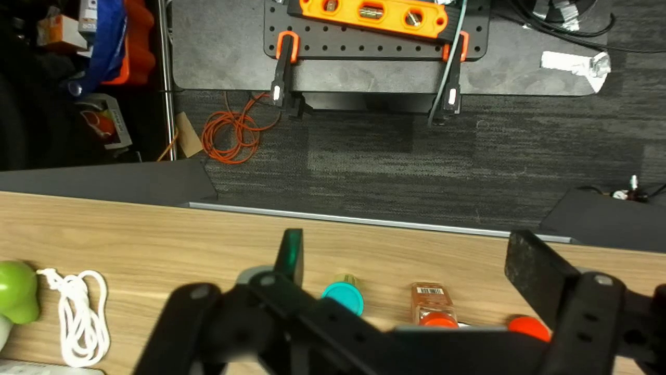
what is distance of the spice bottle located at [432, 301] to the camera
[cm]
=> 43.3 cm.
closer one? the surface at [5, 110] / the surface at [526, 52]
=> The surface at [526, 52].
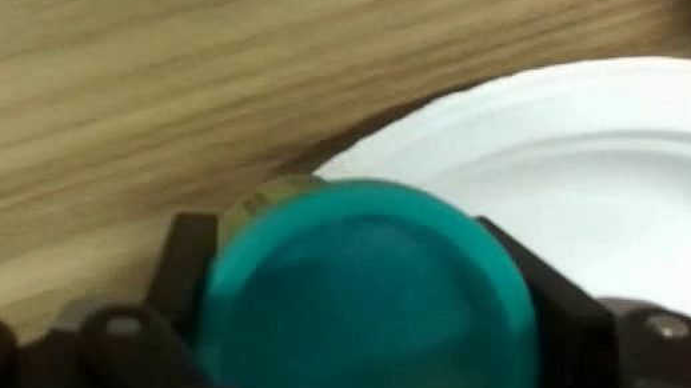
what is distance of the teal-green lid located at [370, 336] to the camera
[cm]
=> 15.1 cm.
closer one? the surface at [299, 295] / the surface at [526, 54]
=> The surface at [299, 295].
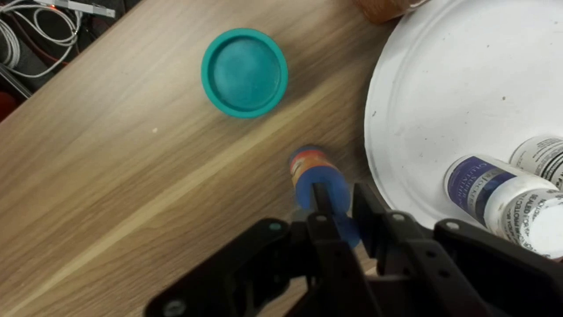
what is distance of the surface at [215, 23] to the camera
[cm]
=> 23.0 cm.
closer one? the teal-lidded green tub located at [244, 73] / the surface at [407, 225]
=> The surface at [407, 225].
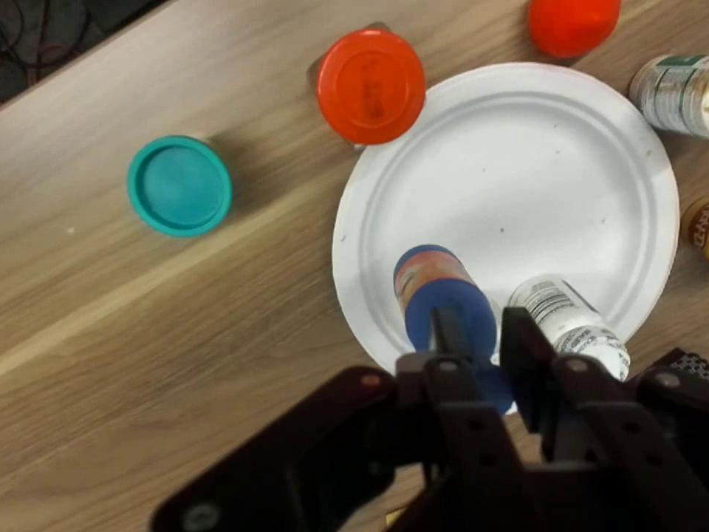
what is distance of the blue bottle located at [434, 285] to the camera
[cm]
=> 18.5 cm.
